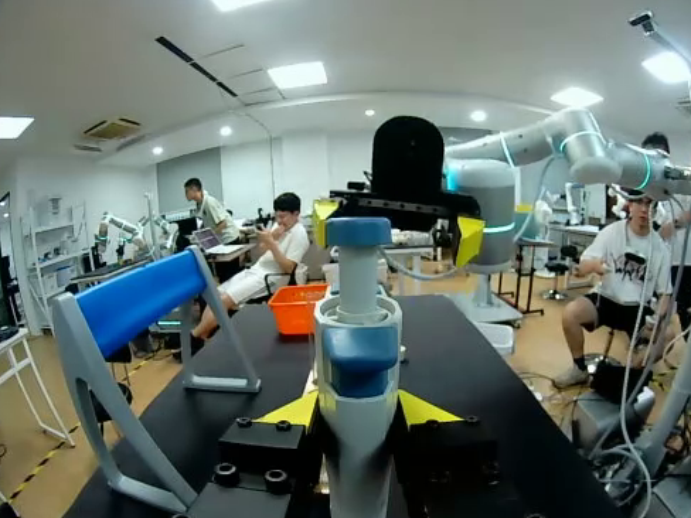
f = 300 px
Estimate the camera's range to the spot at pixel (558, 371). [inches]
60.6 in
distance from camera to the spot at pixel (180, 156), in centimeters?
547.3 cm
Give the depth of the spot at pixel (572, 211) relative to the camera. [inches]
153.4 in
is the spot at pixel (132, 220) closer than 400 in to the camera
yes
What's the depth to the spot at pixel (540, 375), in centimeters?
153.4 cm
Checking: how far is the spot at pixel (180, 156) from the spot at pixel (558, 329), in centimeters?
695.9 cm
